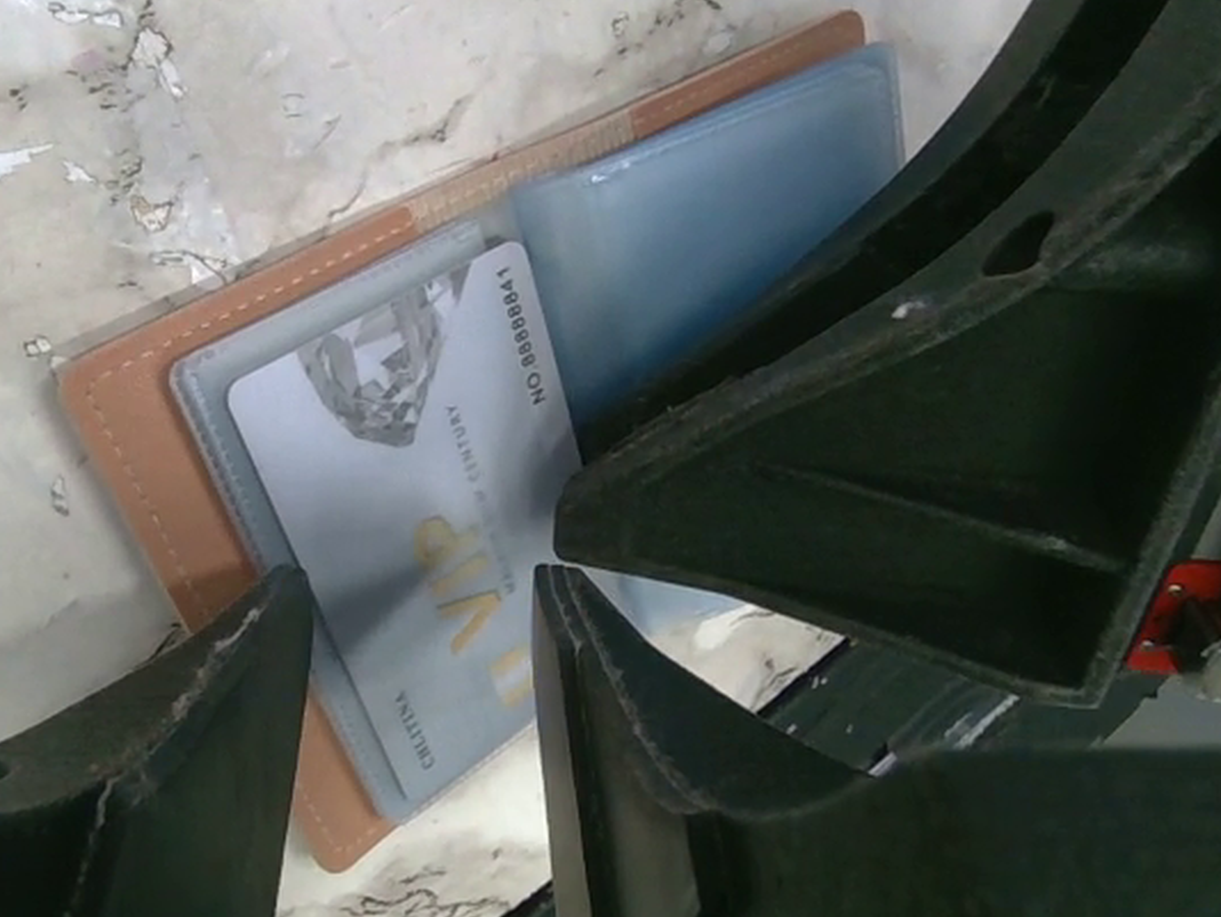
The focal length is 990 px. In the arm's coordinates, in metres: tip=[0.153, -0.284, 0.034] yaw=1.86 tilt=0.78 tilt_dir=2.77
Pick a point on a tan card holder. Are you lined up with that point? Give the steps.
Tan card holder: at (117, 394)
Spot straight below the gripper: (381, 556)
Offset right in the picture ≈ -0.038 m
Offset up in the picture ≈ 0.030 m
Picture right, in the arm's axes = (cos(yaw), sin(yaw)) = (cos(1.86), sin(1.86)) = (-0.285, 0.958)
Picture up, in the arm's axes = (-sin(yaw), cos(yaw)) = (-0.958, -0.285)
Move = offset right × picture right + offset up × picture up = -0.038 × (-0.285, 0.958) + 0.030 × (-0.958, -0.285) = (-0.018, -0.045) m
Goal = tip + move = (0.153, -0.284) + (-0.018, -0.045) = (0.135, -0.329) m
Distance to move = √((-0.018)² + (-0.045)²) = 0.048 m
Lined up (within 0.02 m)? 0.048 ≥ 0.02, so no
